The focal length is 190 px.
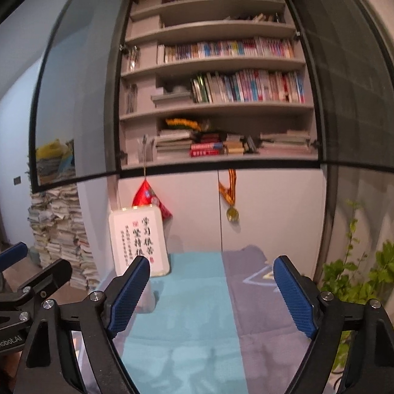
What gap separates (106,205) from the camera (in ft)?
2.891

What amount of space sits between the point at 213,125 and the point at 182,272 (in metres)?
0.817

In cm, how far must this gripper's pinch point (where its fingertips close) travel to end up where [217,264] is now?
54.5

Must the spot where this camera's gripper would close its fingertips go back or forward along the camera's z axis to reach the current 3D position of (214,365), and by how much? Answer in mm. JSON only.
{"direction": "forward", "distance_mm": 119}

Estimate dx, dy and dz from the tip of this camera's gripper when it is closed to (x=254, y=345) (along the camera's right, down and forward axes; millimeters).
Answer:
(101, 262, 155)

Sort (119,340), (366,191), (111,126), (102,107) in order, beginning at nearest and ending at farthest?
(119,340)
(366,191)
(102,107)
(111,126)

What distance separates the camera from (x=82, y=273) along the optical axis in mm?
1140

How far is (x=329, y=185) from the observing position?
758 mm

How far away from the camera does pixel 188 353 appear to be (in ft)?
0.922

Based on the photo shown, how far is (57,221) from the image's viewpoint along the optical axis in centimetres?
110.8

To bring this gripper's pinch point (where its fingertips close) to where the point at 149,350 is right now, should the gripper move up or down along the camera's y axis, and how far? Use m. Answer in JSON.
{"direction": "down", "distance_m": 0.278}

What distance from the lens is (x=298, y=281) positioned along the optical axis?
8.2cm

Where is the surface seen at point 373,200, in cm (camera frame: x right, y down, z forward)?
(68.2, 0.1, 48.2)

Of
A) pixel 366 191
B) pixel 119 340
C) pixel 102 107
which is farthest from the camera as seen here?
pixel 102 107

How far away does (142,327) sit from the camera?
1.176 feet

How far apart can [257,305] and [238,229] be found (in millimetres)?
485

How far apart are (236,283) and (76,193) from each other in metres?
1.037

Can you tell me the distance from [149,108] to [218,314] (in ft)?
3.174

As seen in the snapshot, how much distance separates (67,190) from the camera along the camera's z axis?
1009 mm

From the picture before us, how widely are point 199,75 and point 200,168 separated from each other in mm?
550

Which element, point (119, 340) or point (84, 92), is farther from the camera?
point (84, 92)

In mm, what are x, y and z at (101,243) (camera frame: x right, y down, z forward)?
(-546, 256, 939)

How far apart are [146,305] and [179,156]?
687 mm

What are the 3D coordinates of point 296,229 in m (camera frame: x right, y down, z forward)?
(0.496, 0.161, 0.826)

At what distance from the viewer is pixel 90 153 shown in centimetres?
84.0

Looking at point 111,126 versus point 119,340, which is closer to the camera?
point 119,340

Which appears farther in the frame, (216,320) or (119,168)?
(119,168)
